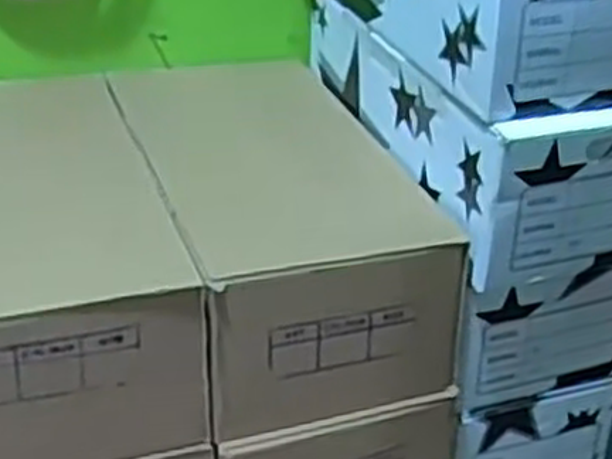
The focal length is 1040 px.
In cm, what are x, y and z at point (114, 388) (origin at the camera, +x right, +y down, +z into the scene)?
(-9.0, 7.5, 49.8)

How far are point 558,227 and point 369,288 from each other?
0.107 m

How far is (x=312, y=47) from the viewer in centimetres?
73.4

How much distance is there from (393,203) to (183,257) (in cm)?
11.7

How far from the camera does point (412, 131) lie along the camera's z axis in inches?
23.29

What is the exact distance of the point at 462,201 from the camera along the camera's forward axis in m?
0.547

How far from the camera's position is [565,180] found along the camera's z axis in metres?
0.525

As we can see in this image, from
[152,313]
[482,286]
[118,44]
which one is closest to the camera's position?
[152,313]

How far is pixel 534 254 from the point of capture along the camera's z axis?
54.2cm

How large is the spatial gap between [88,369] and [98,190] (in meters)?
0.118

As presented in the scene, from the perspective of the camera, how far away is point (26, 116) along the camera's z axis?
652 millimetres

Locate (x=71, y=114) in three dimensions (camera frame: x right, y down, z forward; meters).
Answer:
(-0.143, -0.071, 0.659)

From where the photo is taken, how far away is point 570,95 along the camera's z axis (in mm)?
517

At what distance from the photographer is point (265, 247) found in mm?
508

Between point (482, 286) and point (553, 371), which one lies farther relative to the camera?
point (553, 371)

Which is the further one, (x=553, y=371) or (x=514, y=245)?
(x=553, y=371)

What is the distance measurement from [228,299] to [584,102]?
206mm

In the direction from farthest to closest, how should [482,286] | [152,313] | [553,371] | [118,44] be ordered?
[118,44], [553,371], [482,286], [152,313]

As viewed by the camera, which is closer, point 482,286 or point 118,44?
point 482,286

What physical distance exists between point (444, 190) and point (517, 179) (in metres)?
0.061

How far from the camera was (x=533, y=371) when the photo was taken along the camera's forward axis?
599mm

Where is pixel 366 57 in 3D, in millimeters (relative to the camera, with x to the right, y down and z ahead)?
(37, -106, 639)

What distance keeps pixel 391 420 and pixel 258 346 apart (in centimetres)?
9.9
